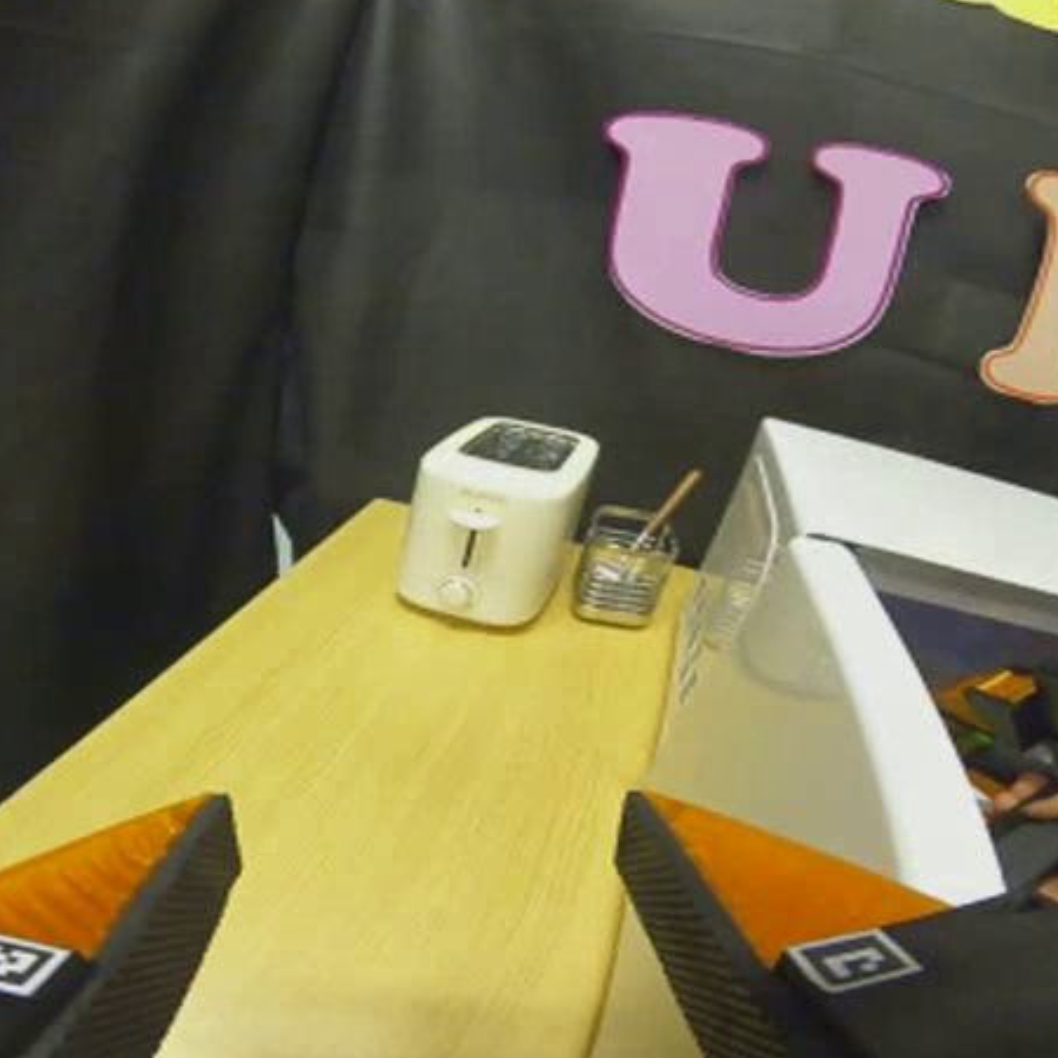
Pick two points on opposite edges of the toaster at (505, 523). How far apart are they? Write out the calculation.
Real span ≈ 12.6 cm
Endpoints: (413, 495), (568, 542)
Span in pixels = √((568 - 413)² + (542 - 495)²) = 162 px
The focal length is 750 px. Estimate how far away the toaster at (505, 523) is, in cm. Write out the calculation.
Distance = focal length × real span / span in pixels = 750 × 12.6 / 162 = 58.3 cm
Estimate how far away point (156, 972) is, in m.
0.09
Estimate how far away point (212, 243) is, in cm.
61.6
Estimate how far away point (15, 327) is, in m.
0.47
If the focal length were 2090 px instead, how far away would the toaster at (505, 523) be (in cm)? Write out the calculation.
Distance = focal length × real span / span in pixels = 2090 × 12.6 / 162 = 162.6 cm
